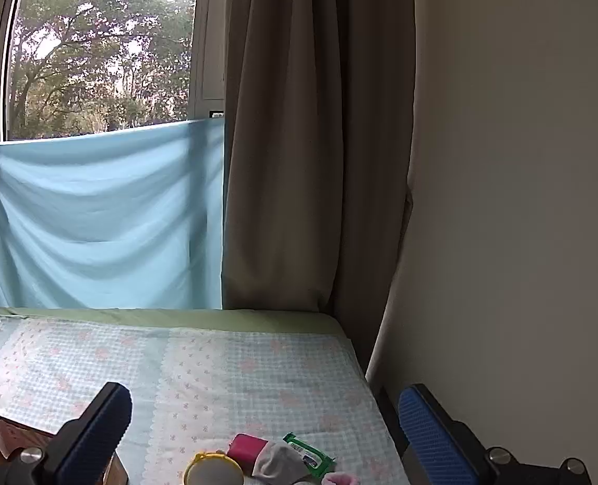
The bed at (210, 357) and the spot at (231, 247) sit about 35.3 centimeters from each other.
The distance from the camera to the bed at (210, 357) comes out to 80.5 centimeters.
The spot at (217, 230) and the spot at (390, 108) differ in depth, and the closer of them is the spot at (390, 108).
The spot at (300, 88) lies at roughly 79.8 centimeters from the camera.
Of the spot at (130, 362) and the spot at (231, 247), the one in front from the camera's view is the spot at (130, 362).
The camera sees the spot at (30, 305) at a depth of 109.8 centimeters.
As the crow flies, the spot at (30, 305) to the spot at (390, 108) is 168.7 centimeters.
